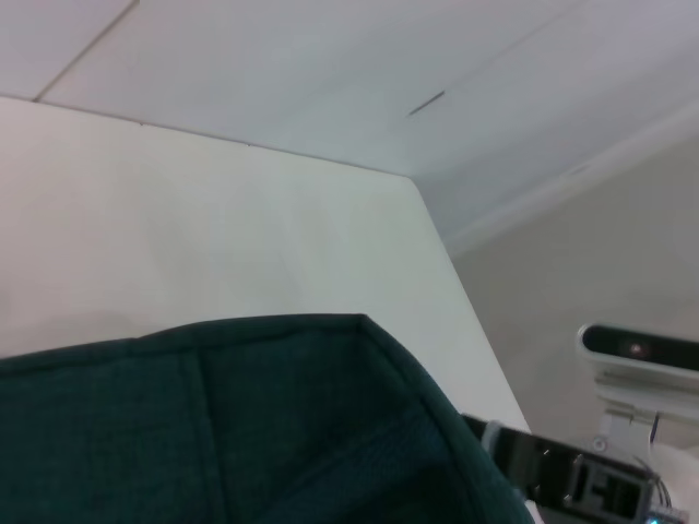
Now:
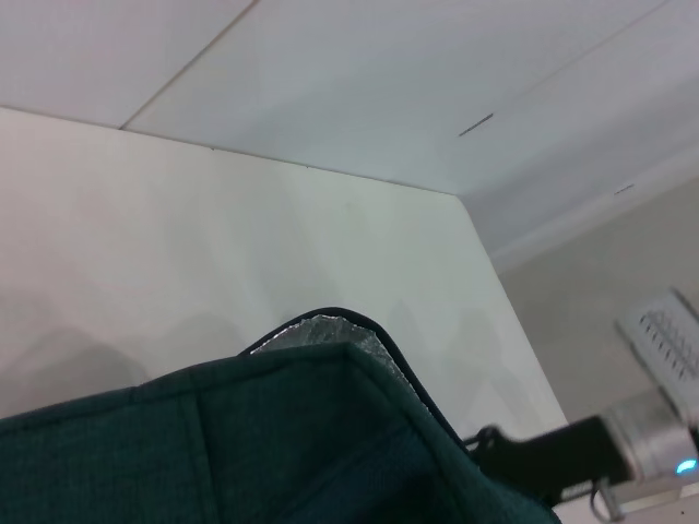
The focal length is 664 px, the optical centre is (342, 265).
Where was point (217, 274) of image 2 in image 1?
[145, 261]
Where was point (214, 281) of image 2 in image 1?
[142, 268]
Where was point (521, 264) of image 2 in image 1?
[475, 247]
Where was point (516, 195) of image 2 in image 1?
[469, 177]
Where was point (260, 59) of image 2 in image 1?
[188, 25]
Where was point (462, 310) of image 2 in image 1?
[413, 295]
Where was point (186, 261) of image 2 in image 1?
[109, 247]
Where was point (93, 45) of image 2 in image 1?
out of view
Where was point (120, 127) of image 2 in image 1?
[34, 99]
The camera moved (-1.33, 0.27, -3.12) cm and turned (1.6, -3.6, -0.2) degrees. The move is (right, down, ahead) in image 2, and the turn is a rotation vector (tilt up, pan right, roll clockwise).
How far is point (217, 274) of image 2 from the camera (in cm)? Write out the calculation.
Match in image 1: (145, 261)
Lens distortion: small
Without the rotation = (145, 261) rotated by (-1.6, 3.6, 0.2) degrees = (190, 279)
Parallax in x = 190 - 217 = -27 px
Pixels from centre = 190 - 342 = -152 px
Depth = (focal length × move right - pixels from centre × move ahead) / parallax = (664 × (-1.33) - (-152) × (-3.12)) / (-27) = (-883.12 - 474.24) / (-27) = -1357.36 / (-27) = 50.3 cm
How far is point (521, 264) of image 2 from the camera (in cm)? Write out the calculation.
Match in image 1: (475, 247)
Lens distortion: small
Without the rotation = (475, 247) rotated by (-1.6, 3.6, 0.2) degrees = (519, 266)
Parallax in x = 519 - 521 = -2 px, too small to triangulate
Depth by eye ≈ 163.7 cm
